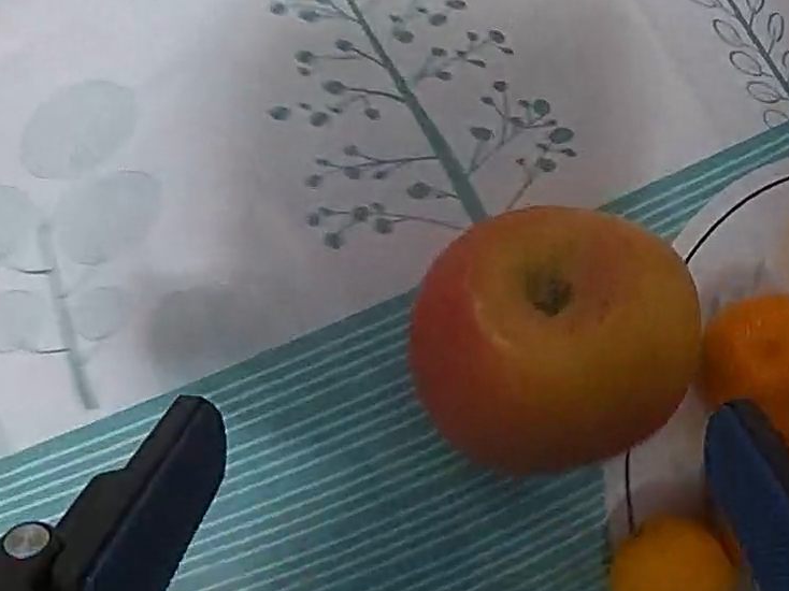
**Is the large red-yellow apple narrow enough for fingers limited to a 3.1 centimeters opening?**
no

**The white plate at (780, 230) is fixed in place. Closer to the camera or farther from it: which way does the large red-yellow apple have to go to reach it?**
farther

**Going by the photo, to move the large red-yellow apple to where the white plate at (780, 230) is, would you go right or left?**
right

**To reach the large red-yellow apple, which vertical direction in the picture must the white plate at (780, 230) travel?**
down

